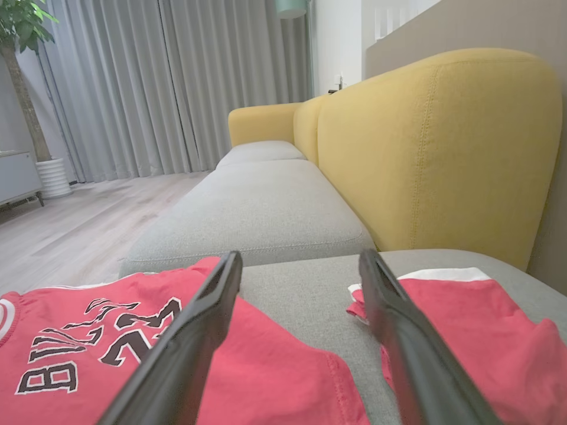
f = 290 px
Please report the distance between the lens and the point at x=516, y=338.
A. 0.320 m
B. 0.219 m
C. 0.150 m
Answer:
B.
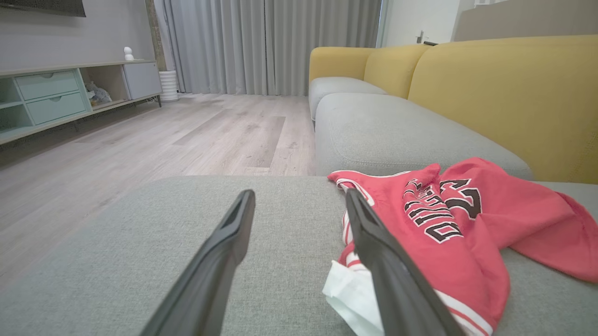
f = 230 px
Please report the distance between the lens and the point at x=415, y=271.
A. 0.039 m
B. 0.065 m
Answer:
B.
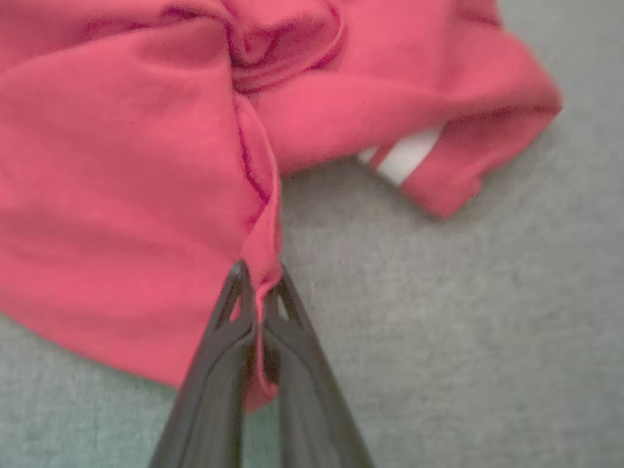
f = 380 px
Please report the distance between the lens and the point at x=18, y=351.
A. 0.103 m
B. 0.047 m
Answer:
A.
